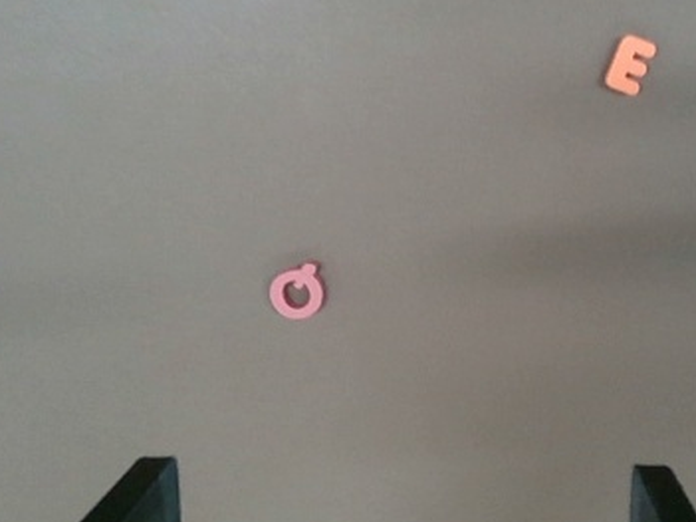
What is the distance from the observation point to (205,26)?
1.500 feet

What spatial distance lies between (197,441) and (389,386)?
136 millimetres

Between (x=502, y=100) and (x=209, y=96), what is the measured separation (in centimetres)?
17.5

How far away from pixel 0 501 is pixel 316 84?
36.4cm

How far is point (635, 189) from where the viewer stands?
45.1 centimetres

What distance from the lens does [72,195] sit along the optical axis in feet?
1.64

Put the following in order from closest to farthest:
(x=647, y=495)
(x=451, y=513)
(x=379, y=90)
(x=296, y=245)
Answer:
(x=647, y=495)
(x=379, y=90)
(x=296, y=245)
(x=451, y=513)

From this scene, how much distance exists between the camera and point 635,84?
1.398 feet

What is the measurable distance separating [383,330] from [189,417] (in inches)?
5.70

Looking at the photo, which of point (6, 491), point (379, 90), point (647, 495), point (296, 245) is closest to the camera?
point (647, 495)

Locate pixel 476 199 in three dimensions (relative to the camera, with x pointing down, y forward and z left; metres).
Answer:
(-0.038, 0.466, -0.080)

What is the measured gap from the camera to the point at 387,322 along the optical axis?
1.635ft

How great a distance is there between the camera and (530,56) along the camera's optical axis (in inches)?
17.19

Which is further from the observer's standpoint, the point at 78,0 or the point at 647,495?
the point at 78,0

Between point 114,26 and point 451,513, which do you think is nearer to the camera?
point 114,26

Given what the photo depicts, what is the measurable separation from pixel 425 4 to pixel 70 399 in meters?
0.35

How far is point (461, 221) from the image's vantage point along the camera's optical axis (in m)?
0.47

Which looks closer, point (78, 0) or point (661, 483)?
point (661, 483)

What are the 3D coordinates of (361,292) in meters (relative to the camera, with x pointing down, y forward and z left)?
(0.020, 0.494, -0.010)

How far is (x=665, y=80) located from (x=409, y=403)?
262 millimetres

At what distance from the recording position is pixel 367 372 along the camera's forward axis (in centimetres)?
51.0

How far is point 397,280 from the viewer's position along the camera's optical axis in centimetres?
48.9

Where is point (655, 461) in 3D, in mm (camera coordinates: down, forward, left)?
(136, 504, -208)
